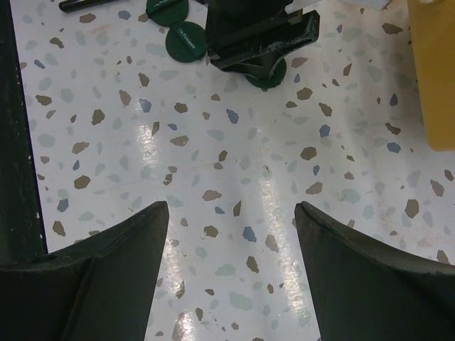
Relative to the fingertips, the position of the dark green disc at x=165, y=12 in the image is higher.
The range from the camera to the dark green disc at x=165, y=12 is 34 centimetres.
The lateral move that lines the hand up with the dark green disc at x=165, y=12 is 8 centimetres to the left.
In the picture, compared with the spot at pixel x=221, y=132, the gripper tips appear lower.
